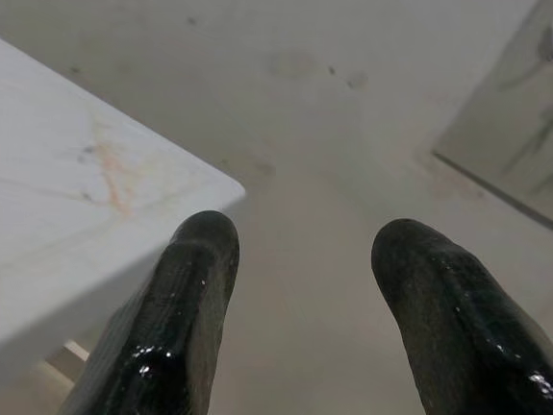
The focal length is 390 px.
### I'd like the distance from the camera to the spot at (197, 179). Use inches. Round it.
About 17 in

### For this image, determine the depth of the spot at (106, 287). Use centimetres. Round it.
About 25 cm

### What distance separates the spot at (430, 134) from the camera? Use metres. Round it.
About 0.56 m

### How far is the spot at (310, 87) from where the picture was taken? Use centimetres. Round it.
About 60 cm

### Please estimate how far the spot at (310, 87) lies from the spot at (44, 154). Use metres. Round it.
About 0.39 m

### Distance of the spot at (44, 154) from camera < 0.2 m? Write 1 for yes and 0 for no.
0

